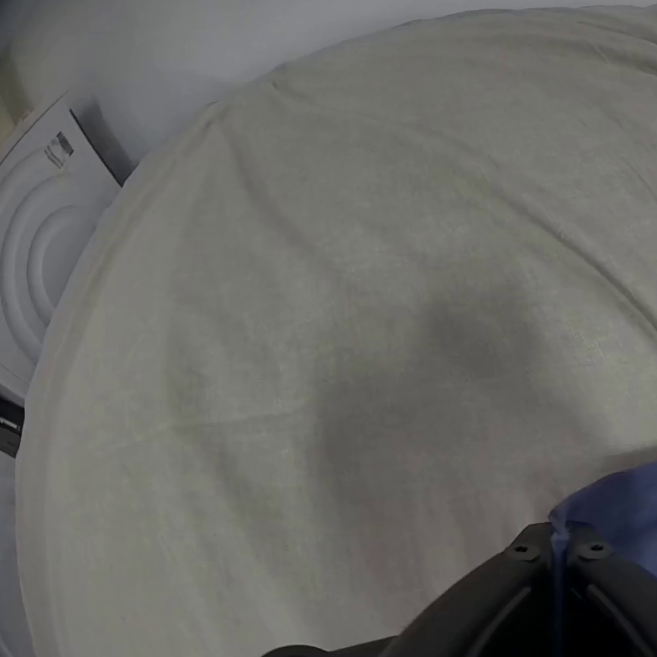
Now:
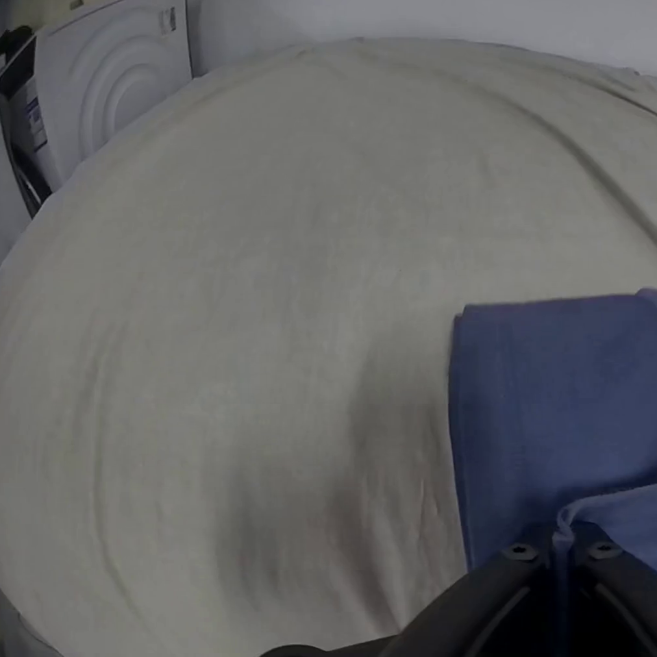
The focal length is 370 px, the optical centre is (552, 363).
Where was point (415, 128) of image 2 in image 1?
[350, 429]
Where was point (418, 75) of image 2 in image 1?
[340, 152]
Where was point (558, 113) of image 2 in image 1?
[635, 207]
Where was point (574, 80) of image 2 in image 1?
[611, 64]
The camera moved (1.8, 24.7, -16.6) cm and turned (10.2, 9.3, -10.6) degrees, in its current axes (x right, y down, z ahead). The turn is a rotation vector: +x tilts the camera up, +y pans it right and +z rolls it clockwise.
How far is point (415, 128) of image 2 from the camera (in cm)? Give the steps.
In image 1: (350, 429)
Lens distortion: too large to triangulate
Depth ~ 28.0 cm
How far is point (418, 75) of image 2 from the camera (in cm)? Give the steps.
In image 1: (340, 152)
Lens distortion: too large to triangulate
Depth ~ 38.8 cm
